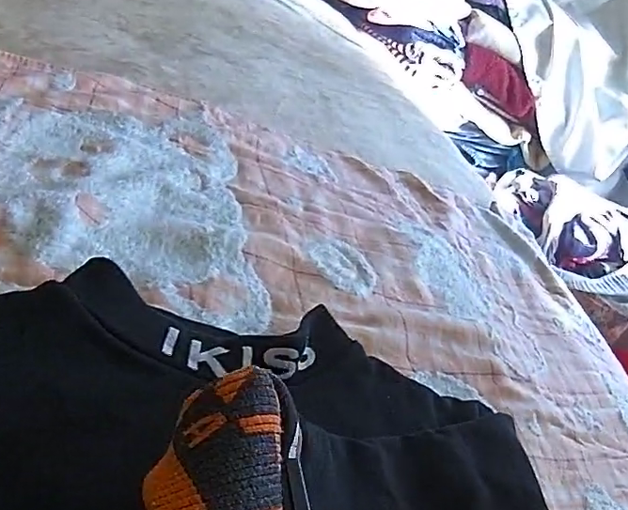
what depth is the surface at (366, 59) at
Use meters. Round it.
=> 1.20m.
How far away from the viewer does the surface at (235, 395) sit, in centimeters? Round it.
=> 11cm.
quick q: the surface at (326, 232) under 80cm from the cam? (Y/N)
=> Y.
